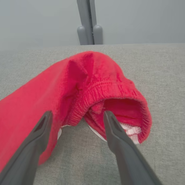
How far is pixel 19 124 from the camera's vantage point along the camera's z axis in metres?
0.151

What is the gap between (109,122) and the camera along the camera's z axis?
0.091m

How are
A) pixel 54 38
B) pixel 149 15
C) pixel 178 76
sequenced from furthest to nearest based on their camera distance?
pixel 54 38, pixel 149 15, pixel 178 76

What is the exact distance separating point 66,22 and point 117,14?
216 mm

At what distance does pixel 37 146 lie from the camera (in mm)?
70

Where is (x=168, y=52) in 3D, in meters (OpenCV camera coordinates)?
(0.143, -0.075, 0.265)

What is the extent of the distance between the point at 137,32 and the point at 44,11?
39.4 centimetres

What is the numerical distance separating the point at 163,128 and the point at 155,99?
0.150 ft

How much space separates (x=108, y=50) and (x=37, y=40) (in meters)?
0.527

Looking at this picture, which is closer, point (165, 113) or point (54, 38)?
point (165, 113)

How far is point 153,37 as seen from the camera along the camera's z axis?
1.863 ft

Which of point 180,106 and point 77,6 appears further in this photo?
point 77,6

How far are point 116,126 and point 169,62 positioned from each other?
0.695 ft

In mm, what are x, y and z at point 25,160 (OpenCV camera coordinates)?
(-34, 34, 58)

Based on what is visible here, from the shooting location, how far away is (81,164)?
0.157m

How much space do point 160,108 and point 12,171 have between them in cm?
19.6

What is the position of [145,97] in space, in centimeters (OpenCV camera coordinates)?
(8.1, 0.8, 20.6)

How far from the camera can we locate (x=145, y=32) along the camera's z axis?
556 mm

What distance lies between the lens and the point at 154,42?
0.583 m

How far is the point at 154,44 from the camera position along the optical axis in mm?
287

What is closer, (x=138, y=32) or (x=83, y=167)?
(x=83, y=167)

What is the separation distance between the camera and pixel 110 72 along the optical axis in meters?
0.121

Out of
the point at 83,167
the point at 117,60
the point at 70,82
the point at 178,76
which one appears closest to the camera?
the point at 70,82
